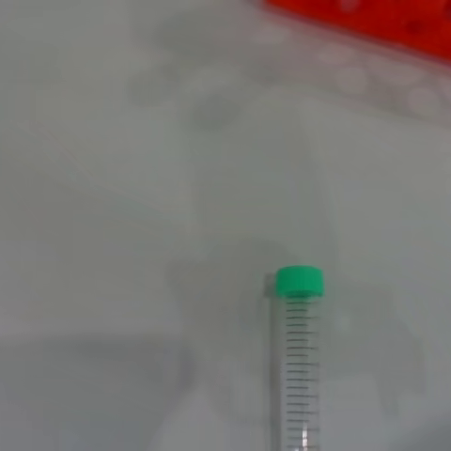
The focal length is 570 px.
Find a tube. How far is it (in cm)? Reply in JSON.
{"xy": [298, 376], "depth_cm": 22.5}
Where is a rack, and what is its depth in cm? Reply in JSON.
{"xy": [411, 23], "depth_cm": 27.9}
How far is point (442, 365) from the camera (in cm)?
24.6
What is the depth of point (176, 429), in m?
0.212
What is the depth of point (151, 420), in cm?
21.1
